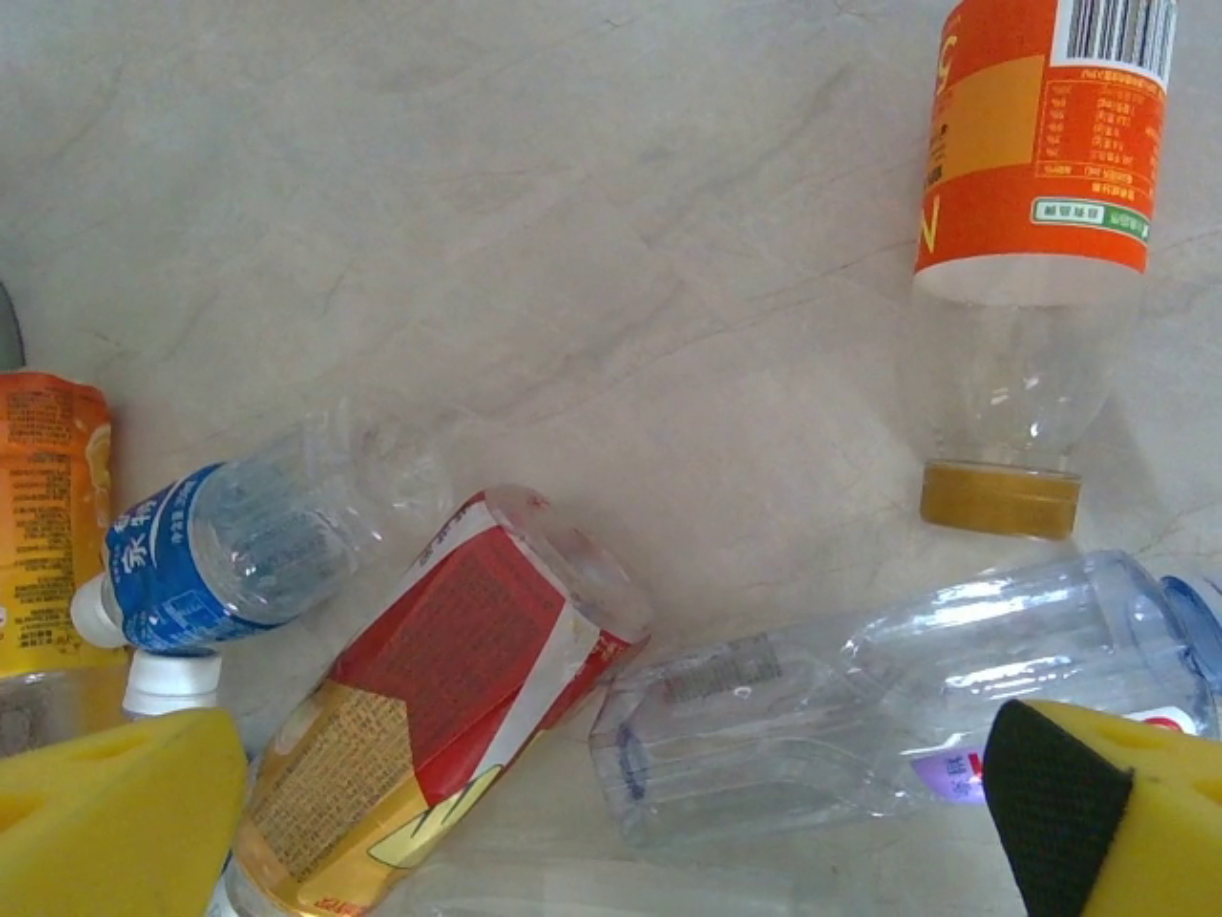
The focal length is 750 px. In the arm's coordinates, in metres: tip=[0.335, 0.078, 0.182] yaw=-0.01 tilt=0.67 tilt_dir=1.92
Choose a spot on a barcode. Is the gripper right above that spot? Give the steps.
Barcode: at (1131, 33)
Where the gripper would land: (736, 647)
Offset right in the picture ≈ 0.108 m
Offset up in the picture ≈ 0.155 m
Picture right, in the arm's axes = (cos(yaw), sin(yaw)) = (cos(-0.01), sin(-0.01)) = (1.000, -0.010)
Picture up, in the arm's axes = (-sin(yaw), cos(yaw)) = (0.010, 1.000)
Move = offset right × picture right + offset up × picture up = 0.108 × (1.000, -0.010) + 0.155 × (0.010, 1.000) = (0.110, 0.154) m
New position = tip + move = (0.335, 0.078) + (0.110, 0.154) = (0.445, 0.232) m
Length of the move = √(0.110² + 0.154²) = 0.189 m
Lined up (within 0.02 m)? 0.189 ≥ 0.02, so no
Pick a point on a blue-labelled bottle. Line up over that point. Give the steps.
Blue-labelled bottle: at (252, 539)
Where the gripper would land: (736, 647)
Offset right in the picture ≈ -0.150 m
Offset up in the picture ≈ 0.034 m
Picture right, in the arm's axes = (cos(yaw), sin(yaw)) = (cos(-0.01), sin(-0.01)) = (1.000, -0.010)
Picture up, in the arm's axes = (-sin(yaw), cos(yaw)) = (0.010, 1.000)
Move = offset right × picture right + offset up × picture up = -0.150 × (1.000, -0.010) + 0.034 × (0.010, 1.000) = (-0.150, 0.036) m
New position = tip + move = (0.335, 0.078) + (-0.150, 0.036) = (0.185, 0.114) m
Length of the move = √((-0.150)² + 0.036²) = 0.154 m
Lined up before the move (within 0.02 m)? 0.154 ≥ 0.02, so no
